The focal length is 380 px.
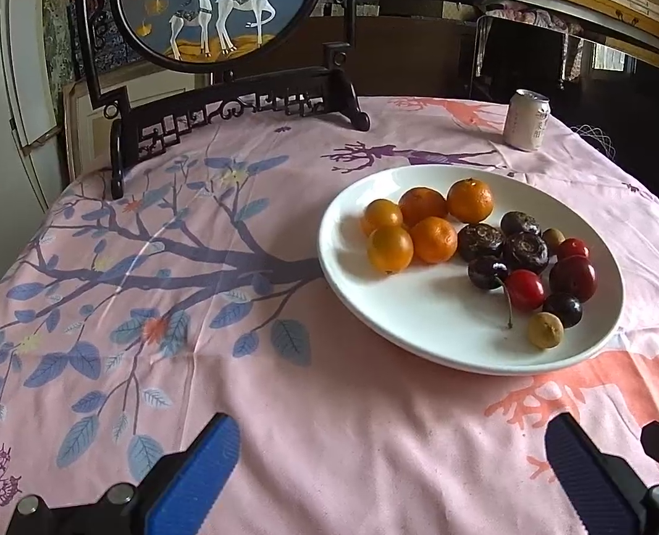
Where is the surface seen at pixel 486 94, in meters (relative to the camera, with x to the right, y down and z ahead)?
(0.493, -0.593, 1.092)

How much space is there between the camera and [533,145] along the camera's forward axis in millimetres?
502

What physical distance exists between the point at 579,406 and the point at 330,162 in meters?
0.373

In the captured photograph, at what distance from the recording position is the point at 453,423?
7.95 inches

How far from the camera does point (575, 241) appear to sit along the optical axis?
10.71 inches

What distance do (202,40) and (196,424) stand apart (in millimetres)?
485

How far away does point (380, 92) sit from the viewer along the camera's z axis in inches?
45.02

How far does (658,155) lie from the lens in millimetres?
1055

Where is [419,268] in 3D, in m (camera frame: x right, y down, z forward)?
(0.072, 0.000, 0.298)

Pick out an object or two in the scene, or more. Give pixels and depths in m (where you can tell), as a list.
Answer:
- white plate [365,298]
- dark wooden stand [346,99]: 0.563 m
- tan longan [545,329]: 0.219 m
- drink can [526,120]: 0.480 m

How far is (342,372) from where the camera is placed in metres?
0.234

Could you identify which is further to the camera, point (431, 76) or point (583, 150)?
point (431, 76)

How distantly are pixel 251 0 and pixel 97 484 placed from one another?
57.0cm

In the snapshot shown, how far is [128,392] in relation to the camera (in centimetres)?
22.7

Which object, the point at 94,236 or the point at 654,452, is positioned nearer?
the point at 654,452

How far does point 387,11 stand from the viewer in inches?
44.96

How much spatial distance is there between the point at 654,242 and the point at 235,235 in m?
0.467

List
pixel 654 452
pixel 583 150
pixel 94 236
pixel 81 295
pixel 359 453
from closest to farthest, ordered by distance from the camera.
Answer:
pixel 654 452, pixel 359 453, pixel 81 295, pixel 94 236, pixel 583 150
